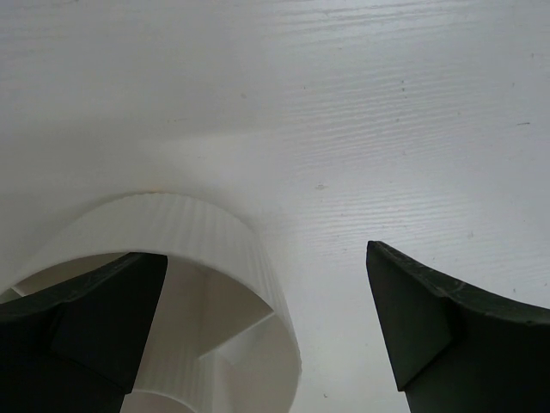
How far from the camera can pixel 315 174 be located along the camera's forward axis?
22.5cm

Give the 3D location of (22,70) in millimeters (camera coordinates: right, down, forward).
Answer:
(-137, -75, 179)

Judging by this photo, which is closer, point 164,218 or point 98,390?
point 98,390

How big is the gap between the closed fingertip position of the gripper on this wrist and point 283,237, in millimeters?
91

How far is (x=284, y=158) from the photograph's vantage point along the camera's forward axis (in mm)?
218

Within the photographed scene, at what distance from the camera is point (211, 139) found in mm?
207

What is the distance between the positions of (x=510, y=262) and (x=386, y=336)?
0.220m

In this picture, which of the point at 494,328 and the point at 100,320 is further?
the point at 100,320

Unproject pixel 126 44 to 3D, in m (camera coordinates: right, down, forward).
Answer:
(-0.082, -0.091, 0.181)

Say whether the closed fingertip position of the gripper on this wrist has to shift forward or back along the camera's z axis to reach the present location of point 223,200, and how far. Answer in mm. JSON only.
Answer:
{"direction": "forward", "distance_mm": 73}

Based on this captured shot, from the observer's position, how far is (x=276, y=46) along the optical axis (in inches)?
7.57

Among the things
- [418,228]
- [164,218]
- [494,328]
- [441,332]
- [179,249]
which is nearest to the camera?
[494,328]

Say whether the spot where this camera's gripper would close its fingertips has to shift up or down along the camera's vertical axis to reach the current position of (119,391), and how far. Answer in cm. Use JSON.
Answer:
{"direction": "down", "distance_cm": 4.2}

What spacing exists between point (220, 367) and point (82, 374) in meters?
0.128

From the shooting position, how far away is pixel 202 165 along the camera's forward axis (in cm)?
21.2

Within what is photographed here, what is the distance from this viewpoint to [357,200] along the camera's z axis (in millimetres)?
237

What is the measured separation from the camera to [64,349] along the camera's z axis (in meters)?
0.080

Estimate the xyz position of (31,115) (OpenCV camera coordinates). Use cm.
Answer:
(-13.9, -5.4, 18.8)

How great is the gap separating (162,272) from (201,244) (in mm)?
20

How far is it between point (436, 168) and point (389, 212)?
0.044 metres

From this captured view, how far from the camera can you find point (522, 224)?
0.267 meters

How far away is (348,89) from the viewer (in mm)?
207

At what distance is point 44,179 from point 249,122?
5.08 inches

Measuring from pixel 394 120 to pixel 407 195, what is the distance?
0.056m

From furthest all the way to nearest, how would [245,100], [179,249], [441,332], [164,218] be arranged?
[245,100]
[164,218]
[179,249]
[441,332]

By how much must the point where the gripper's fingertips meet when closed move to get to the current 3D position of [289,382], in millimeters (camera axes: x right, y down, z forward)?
(12, 72, 22)
